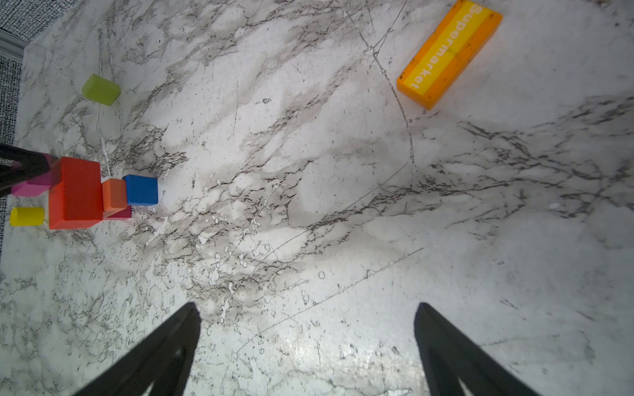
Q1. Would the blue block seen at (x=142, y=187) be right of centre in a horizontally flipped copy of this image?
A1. yes

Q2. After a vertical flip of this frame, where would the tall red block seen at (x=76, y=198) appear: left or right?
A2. left

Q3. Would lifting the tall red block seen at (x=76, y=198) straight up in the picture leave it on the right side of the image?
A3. no

